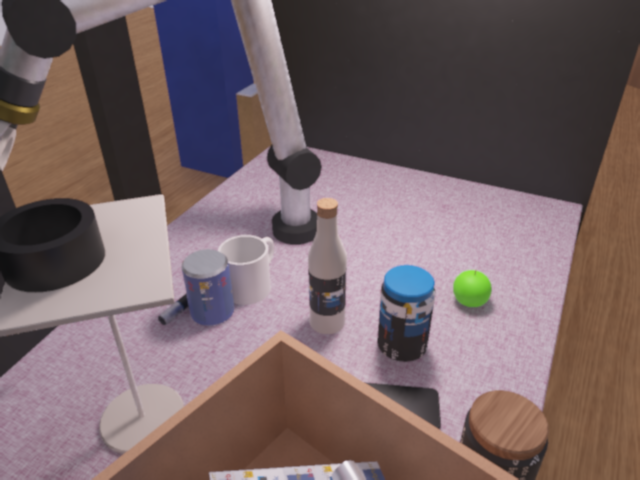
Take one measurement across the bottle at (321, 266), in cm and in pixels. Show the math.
Real span ~ 5.7 cm
Endpoints: (308, 266), (346, 266)
Span in pixels = 346 - 308 = 38 px
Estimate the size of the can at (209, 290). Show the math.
Real span ~ 12.5 cm
Endpoints: (201, 250), (216, 324)
Span in pixels = sqrt((216 - 201)**2 + (324 - 250)**2) = 76 px
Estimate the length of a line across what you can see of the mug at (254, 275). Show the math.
Real span ~ 11.7 cm
Endpoints: (242, 236), (261, 299)
Span in pixels = sqrt((261 - 242)**2 + (299 - 236)**2) = 66 px
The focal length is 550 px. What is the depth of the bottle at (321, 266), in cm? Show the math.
Distance from the camera = focal length * real span / span in pixels = 550 * 5.7 / 38 = 82.5 cm
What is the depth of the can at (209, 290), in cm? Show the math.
Distance from the camera = focal length * real span / span in pixels = 550 * 12.5 / 76 = 90.5 cm
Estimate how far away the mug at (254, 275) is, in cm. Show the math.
Distance from the camera = focal length * real span / span in pixels = 550 * 11.7 / 66 = 97.5 cm
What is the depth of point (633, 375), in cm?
170.0
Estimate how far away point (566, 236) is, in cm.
110.8
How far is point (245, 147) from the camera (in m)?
1.815
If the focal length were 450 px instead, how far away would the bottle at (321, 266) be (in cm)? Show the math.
Distance from the camera = focal length * real span / span in pixels = 450 * 5.7 / 38 = 67.5 cm
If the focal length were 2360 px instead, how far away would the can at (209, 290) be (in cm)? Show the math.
Distance from the camera = focal length * real span / span in pixels = 2360 * 12.5 / 76 = 388.2 cm
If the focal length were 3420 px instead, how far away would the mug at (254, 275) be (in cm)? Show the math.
Distance from the camera = focal length * real span / span in pixels = 3420 * 11.7 / 66 = 606.3 cm
